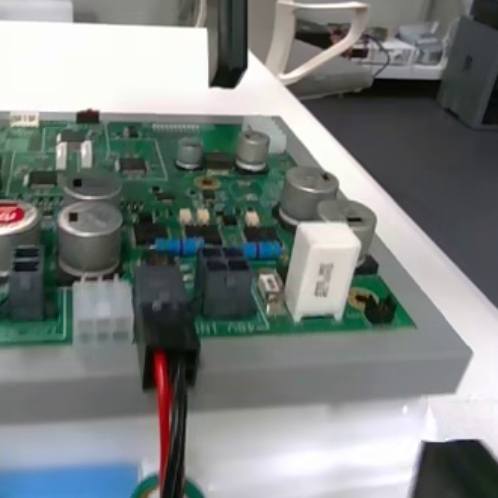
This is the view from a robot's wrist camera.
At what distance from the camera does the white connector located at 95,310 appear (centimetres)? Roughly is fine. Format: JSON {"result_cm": 14}
